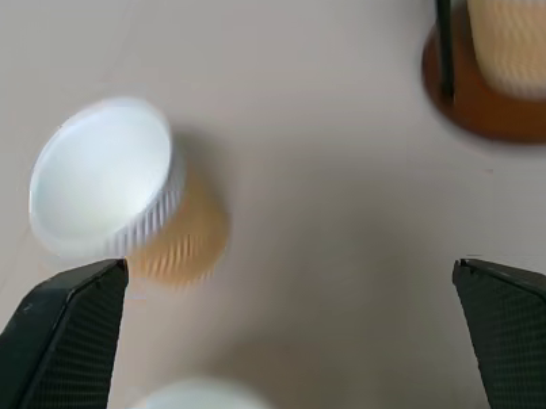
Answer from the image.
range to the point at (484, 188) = 26.3 cm
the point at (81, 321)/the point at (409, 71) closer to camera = the point at (81, 321)
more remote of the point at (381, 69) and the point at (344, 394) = the point at (381, 69)
